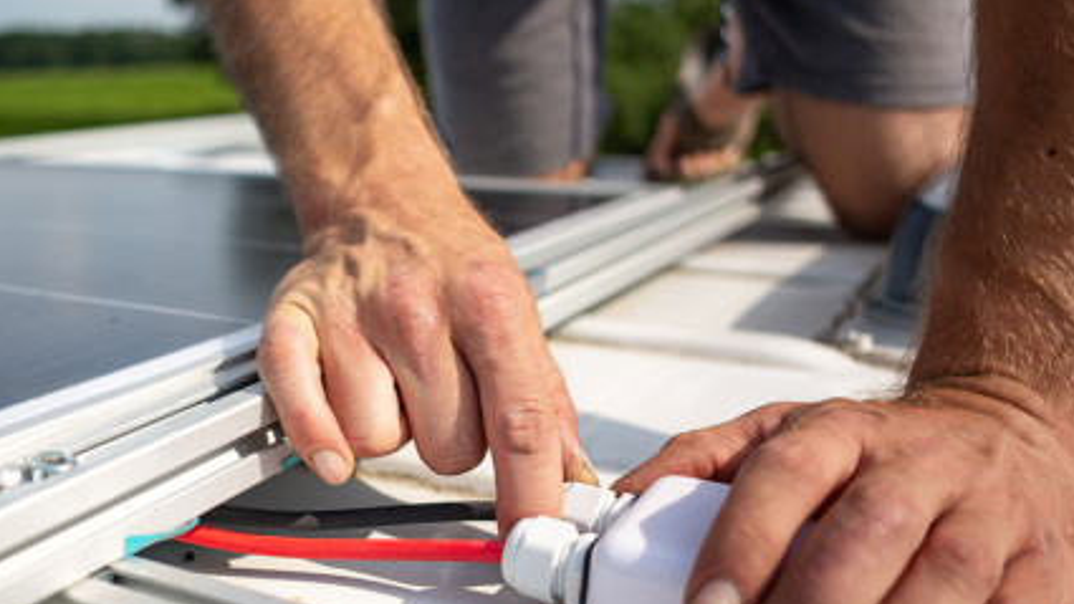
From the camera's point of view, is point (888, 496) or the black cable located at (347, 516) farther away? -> the black cable located at (347, 516)
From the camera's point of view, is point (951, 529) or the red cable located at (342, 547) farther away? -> the red cable located at (342, 547)
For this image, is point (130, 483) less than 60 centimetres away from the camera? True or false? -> true
